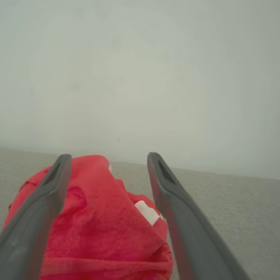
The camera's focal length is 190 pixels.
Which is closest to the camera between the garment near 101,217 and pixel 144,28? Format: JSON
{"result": "garment near 101,217"}
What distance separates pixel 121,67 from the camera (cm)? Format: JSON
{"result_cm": 49.6}
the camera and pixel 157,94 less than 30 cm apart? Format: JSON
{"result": false}
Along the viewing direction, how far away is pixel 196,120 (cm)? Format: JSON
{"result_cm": 52.1}
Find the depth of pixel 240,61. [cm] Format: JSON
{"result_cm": 46.9}
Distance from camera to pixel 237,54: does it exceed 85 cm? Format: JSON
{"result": false}
